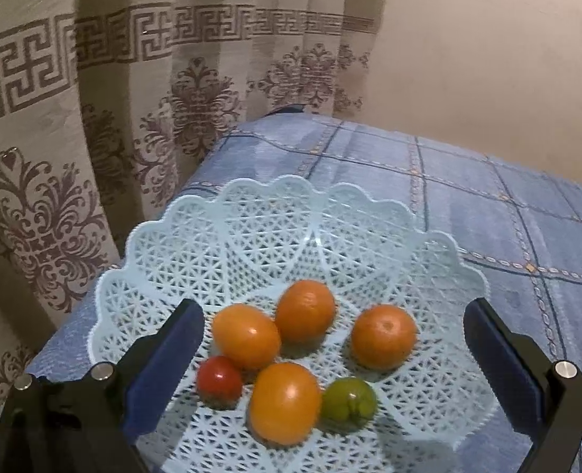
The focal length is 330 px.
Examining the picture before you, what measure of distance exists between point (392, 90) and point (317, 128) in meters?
0.724

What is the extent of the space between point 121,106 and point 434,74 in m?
1.034

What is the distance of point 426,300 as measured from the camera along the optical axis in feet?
0.650

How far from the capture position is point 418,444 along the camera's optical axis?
0.121 meters

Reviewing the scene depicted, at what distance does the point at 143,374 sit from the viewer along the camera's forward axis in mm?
73

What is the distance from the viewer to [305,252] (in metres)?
0.243

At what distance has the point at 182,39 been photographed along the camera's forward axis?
1.108ft

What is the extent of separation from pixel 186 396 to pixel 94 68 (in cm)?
27.4

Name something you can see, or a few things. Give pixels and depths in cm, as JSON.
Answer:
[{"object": "small red tomato", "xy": [220, 381], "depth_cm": 15.3}, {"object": "green fruit", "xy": [350, 399], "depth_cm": 14.5}, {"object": "light blue lattice basket", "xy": [250, 235], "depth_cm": 23.9}, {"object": "patterned curtain", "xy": [70, 129], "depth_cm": 17.2}]

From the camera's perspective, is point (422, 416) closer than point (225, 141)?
Yes

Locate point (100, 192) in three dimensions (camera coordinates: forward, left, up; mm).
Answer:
(301, 205, 42)

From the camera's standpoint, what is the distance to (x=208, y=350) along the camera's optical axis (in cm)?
18.8

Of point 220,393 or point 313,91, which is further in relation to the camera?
point 313,91

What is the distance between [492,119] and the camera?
931 mm

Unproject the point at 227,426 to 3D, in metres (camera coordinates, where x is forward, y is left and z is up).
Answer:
(0.148, 0.036, -0.099)

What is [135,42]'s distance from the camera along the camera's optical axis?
0.688ft

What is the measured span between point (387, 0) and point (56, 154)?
110.3 centimetres

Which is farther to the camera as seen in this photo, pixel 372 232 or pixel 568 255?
pixel 568 255
